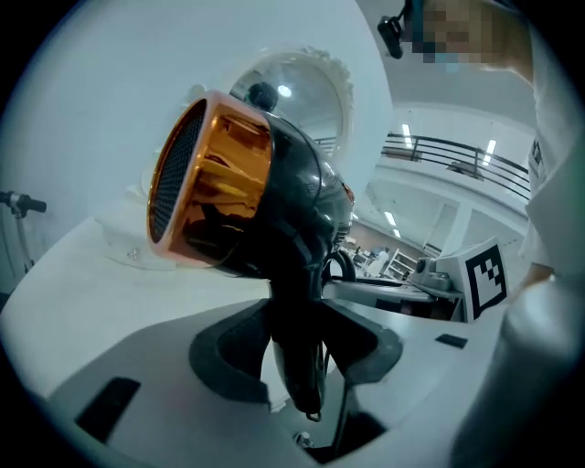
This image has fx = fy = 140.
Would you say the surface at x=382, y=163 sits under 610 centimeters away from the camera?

Yes.

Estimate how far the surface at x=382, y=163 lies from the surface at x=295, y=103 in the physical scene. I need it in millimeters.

2752 millimeters.

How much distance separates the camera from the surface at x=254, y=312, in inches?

3.2 inches.

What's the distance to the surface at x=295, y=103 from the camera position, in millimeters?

2931 millimeters.

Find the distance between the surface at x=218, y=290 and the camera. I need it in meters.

0.271 meters.

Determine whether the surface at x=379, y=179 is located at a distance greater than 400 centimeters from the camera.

No.

